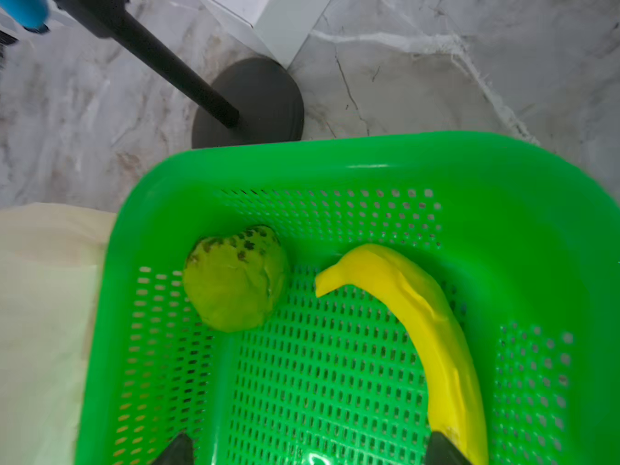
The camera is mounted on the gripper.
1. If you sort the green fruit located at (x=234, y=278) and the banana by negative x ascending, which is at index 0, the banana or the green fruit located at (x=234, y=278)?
the banana
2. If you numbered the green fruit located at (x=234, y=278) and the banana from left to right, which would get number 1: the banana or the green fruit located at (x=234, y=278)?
the green fruit
